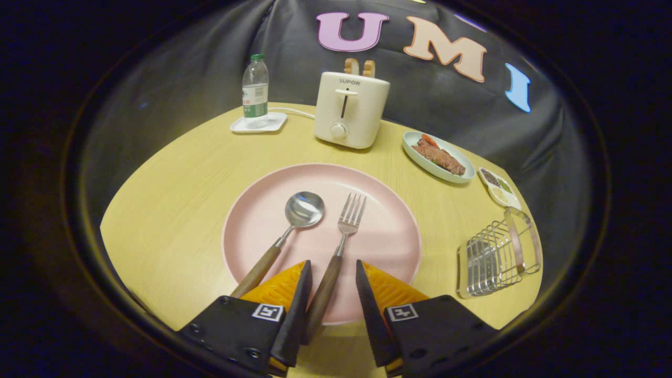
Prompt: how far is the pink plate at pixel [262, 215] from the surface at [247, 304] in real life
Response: 14.2 centimetres

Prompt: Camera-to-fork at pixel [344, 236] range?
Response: 18.9 centimetres

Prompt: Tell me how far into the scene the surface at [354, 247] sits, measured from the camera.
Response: 18.6 centimetres

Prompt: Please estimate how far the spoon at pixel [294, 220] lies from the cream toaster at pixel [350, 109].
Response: 23.5 centimetres

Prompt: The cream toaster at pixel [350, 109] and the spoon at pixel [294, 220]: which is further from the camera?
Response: the cream toaster

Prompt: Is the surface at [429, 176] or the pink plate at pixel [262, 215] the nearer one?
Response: the pink plate at pixel [262, 215]

